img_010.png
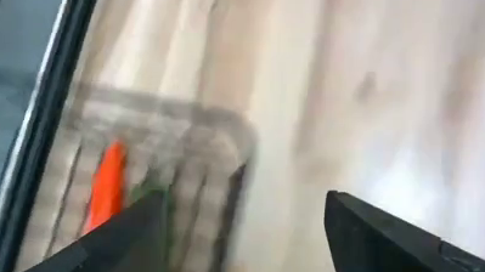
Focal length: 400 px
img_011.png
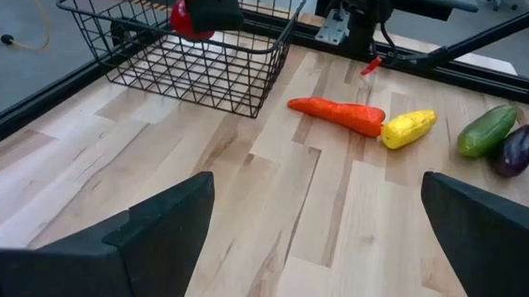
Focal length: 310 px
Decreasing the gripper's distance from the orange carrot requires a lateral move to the right.
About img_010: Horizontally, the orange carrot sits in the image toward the left.
